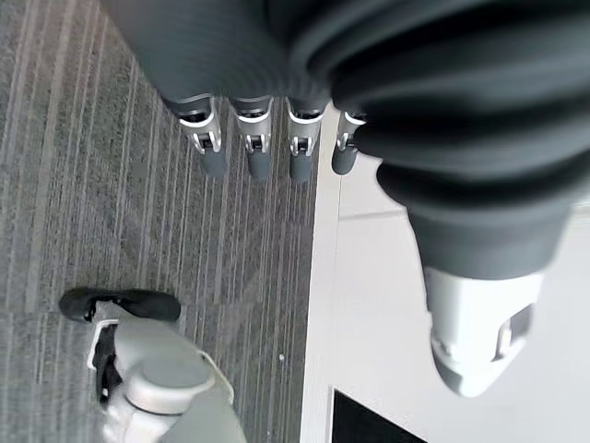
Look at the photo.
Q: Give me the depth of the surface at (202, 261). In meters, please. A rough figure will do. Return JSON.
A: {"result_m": 0.59}
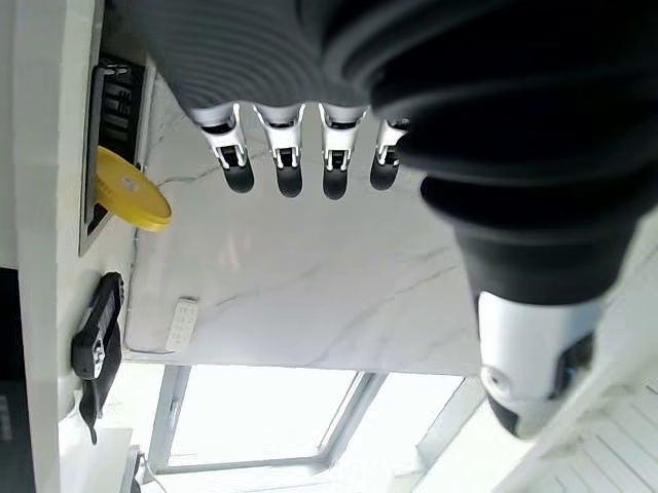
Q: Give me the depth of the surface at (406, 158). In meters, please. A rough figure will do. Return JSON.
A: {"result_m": 0.07}
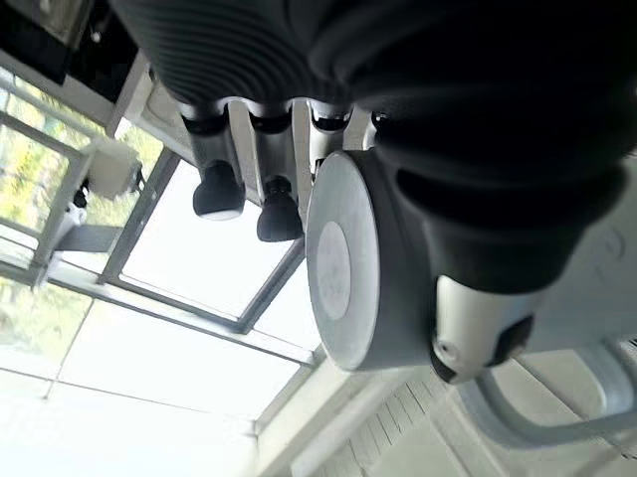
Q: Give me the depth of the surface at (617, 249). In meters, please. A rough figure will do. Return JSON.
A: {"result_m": 0.09}
